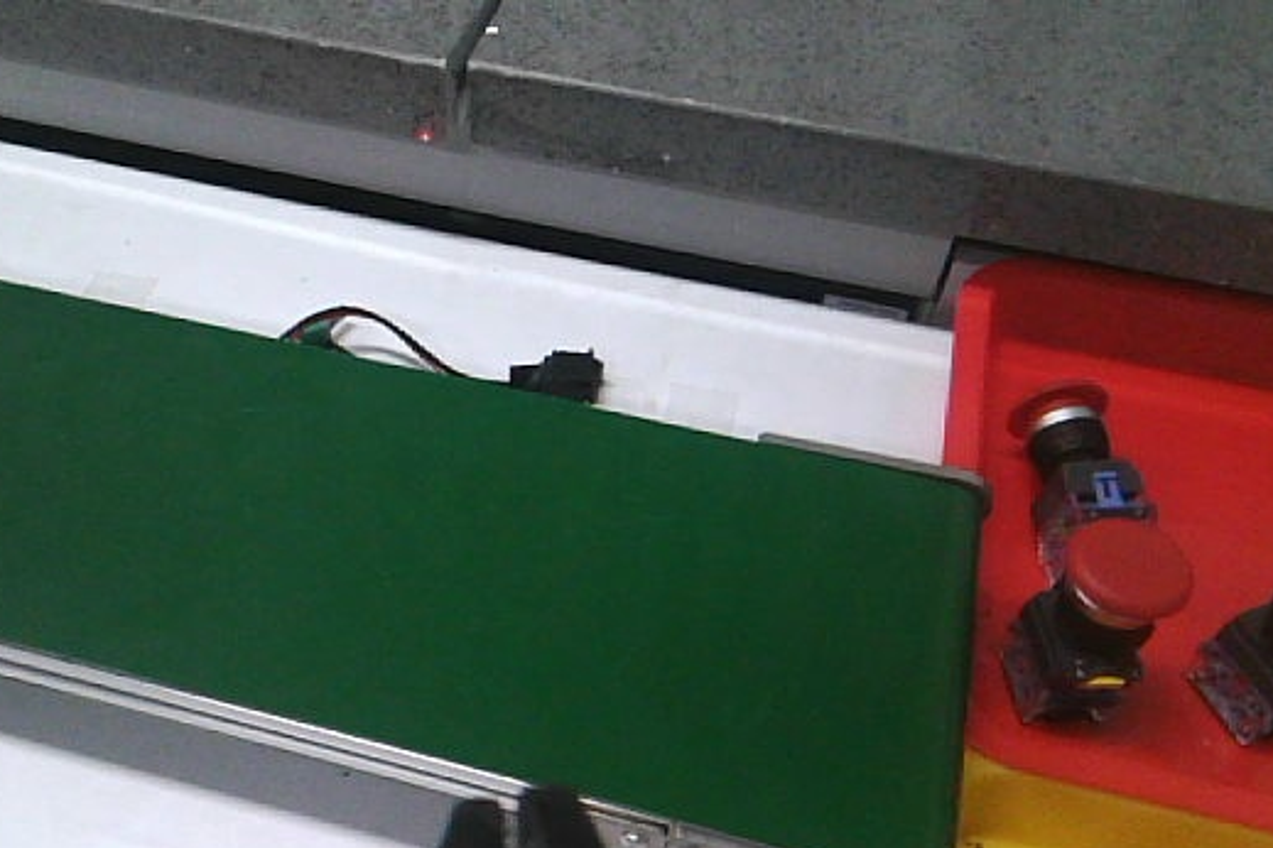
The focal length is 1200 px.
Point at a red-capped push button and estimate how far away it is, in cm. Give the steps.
Position in the image: (1131, 577)
Edge pixels: (1068, 573), (1190, 573)
Size in pixels = 1190 - 1068 = 122 px
True size ≈ 3.6 cm
Depth = focal length * true size / size in pixels = 1200 * 3.6 / 122 = 35.4 cm
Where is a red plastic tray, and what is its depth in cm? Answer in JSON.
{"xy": [1195, 361], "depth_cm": 52.0}
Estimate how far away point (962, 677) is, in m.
0.368
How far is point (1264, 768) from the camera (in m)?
0.419
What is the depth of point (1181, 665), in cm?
44.5
